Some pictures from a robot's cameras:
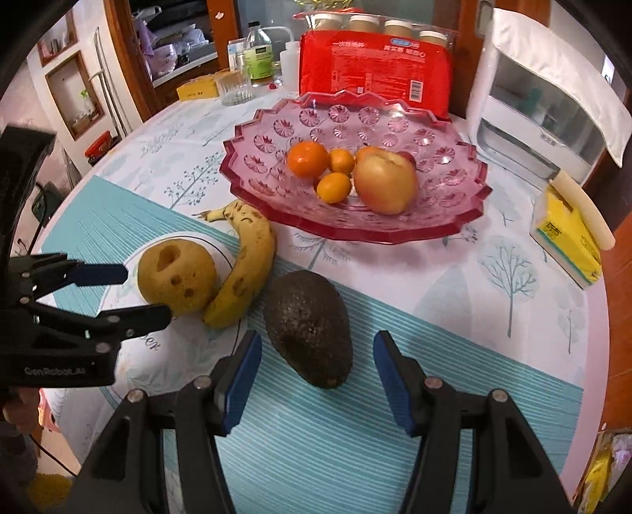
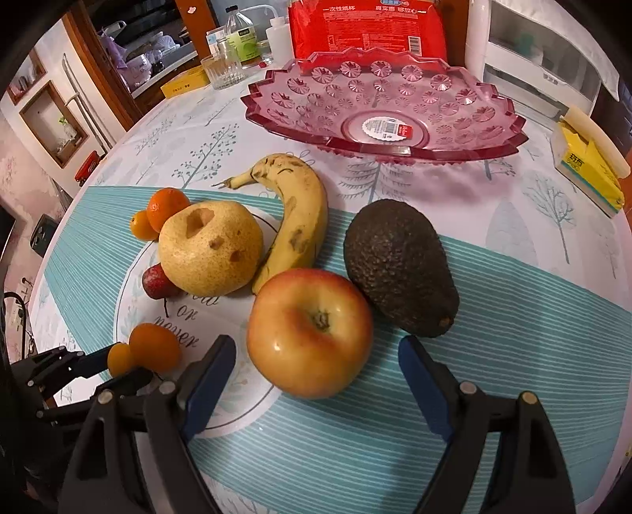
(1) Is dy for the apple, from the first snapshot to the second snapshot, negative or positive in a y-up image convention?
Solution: negative
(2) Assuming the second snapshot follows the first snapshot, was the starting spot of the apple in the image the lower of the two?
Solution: no
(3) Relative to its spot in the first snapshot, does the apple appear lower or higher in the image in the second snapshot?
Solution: lower
